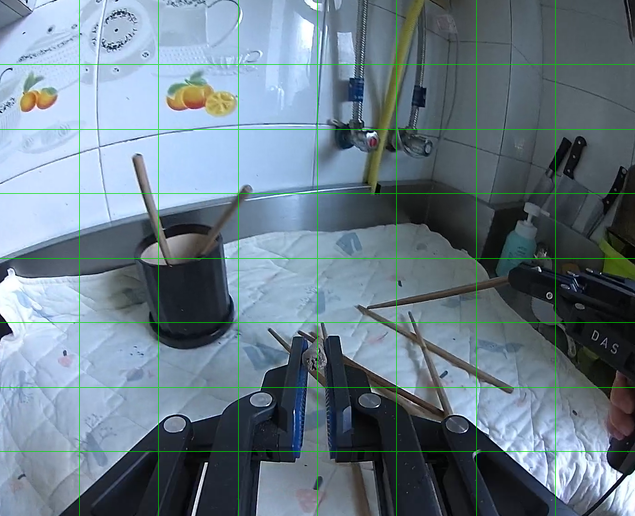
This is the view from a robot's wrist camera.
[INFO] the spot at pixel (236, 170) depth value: 0.398 meters.
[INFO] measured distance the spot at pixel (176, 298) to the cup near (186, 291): 0.015 meters.
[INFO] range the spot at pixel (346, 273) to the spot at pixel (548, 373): 0.349 meters.
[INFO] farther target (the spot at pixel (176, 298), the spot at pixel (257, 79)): The spot at pixel (257, 79).
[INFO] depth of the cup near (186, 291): 0.267 meters.
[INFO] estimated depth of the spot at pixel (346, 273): 0.445 meters.
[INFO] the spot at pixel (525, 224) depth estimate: 0.435 meters.
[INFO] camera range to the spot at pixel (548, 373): 0.265 meters.
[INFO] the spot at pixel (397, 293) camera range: 0.411 meters.
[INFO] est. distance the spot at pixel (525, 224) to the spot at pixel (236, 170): 0.522 meters.
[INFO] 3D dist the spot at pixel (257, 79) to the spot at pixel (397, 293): 0.379 meters.
